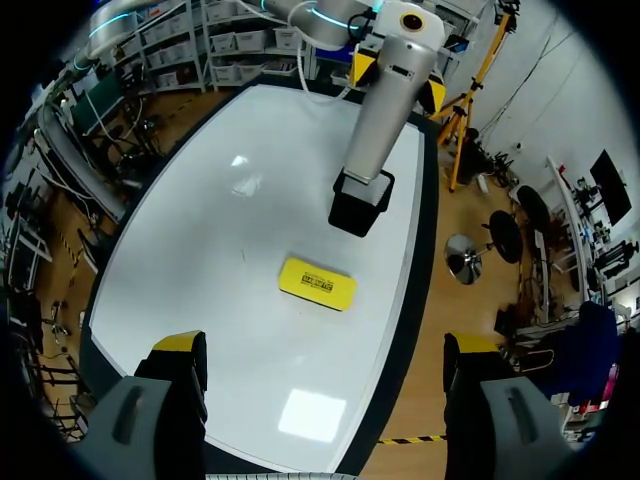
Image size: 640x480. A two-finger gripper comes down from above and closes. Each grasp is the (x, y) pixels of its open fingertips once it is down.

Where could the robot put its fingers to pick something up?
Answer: [[308, 308], [323, 266]]

